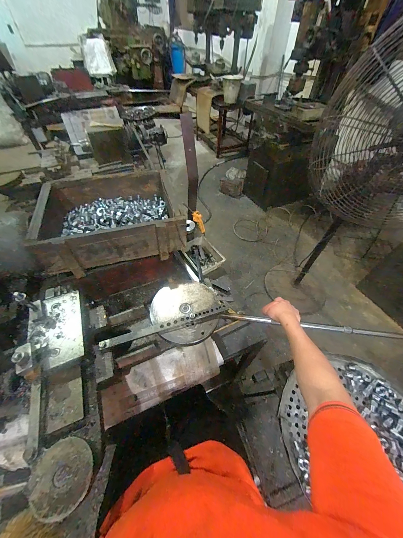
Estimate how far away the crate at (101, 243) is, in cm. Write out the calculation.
Endpoints: (26, 235), (185, 218)
Actual size ≈ 51.6 cm
Apparent size = √((185 - 26)² + (235 - 218)²) = 160 px
Focal length ≈ 210 px
Distance = focal length · actual size / apparent size = 210 · 51.6 / 160 = 67.7 cm
